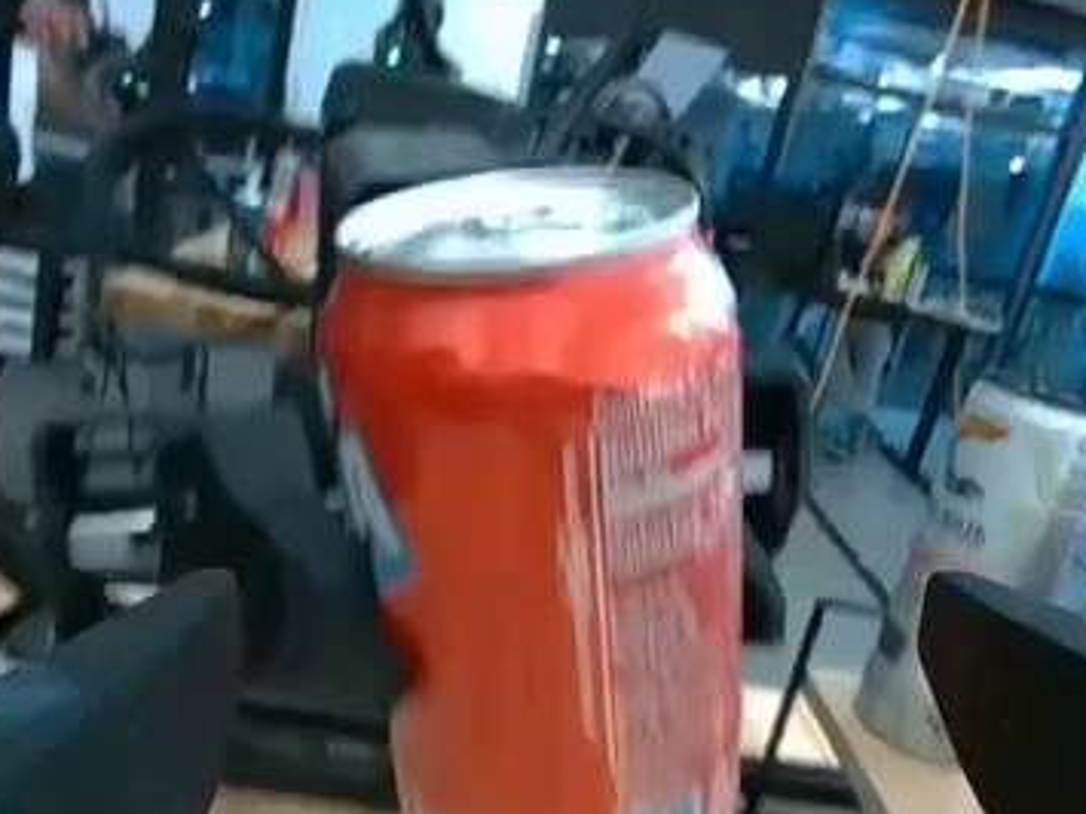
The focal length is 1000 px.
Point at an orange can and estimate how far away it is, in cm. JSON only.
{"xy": [530, 328], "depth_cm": 13.8}
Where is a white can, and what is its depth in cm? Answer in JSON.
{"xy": [1032, 451], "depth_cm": 36.5}
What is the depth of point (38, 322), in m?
1.564
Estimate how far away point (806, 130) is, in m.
4.241
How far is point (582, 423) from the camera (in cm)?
13.8
